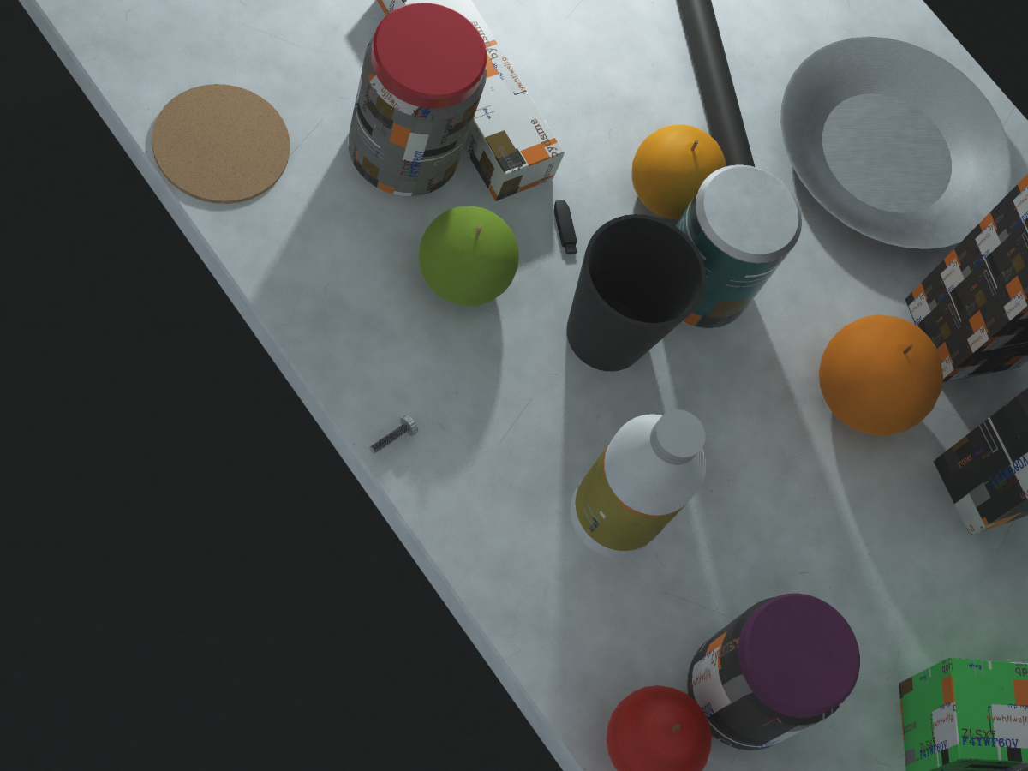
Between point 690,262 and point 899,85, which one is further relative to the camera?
point 899,85

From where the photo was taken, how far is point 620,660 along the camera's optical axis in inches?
39.37

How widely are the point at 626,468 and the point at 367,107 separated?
0.997 feet

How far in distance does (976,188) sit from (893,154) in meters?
0.068

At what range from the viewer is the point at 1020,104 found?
7.351ft

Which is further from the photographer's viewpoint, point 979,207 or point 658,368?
point 979,207

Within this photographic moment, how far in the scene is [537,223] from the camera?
1.117 metres

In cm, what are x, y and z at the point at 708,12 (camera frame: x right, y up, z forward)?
(15.0, 28.8, 119.4)

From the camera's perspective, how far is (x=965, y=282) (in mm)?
1080

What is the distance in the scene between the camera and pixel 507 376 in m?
1.064

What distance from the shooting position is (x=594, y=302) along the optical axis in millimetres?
996

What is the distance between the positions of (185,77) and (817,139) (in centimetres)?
47.7

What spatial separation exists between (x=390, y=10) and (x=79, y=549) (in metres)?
0.817

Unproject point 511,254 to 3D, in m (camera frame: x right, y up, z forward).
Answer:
(-0.001, 0.088, 1.042)

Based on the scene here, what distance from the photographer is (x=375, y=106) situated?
1019 millimetres

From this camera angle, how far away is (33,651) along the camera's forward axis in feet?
5.418

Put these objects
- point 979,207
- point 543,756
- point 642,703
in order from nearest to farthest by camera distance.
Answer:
1. point 642,703
2. point 979,207
3. point 543,756
